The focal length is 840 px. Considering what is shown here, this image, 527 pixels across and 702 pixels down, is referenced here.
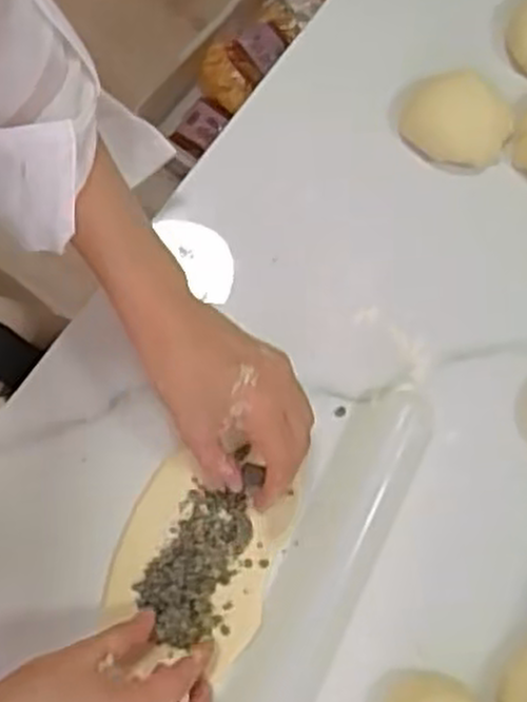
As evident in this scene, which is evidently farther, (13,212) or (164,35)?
(164,35)

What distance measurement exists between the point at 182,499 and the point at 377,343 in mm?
164

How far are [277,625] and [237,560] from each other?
0.05 meters

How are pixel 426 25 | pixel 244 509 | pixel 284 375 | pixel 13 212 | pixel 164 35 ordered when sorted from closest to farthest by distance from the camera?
pixel 13 212 < pixel 284 375 < pixel 244 509 < pixel 426 25 < pixel 164 35

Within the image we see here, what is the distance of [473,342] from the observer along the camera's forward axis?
0.57m

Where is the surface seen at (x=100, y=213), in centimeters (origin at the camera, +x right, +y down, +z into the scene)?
(-8.4, -7.1, 43.2)

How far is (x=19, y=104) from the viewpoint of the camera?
381 millimetres

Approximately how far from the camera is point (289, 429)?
474 mm

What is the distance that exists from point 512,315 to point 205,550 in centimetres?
25.8

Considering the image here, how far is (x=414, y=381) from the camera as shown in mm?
564

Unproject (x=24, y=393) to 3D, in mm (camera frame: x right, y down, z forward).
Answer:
(-156, 27, 553)

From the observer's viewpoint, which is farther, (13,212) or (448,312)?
(448,312)

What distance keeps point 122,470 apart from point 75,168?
21.6 centimetres

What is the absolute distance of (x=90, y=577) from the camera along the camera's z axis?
0.53m

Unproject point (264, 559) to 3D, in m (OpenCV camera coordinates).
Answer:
(0.000, 0.130, 0.536)

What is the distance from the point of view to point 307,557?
1.763 feet

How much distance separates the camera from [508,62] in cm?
59.8

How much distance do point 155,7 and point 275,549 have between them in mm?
1319

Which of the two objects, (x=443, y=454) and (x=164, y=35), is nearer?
(x=443, y=454)

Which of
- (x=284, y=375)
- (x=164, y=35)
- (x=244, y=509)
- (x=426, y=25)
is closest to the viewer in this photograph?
(x=284, y=375)

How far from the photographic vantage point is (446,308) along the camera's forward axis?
57.3cm

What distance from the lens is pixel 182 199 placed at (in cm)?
57.0
